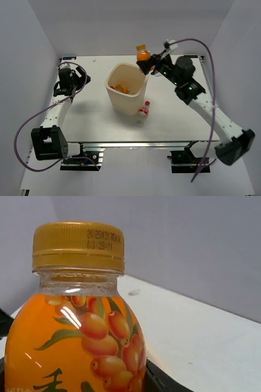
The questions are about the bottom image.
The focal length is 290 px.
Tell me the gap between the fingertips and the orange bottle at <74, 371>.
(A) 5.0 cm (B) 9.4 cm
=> (A)
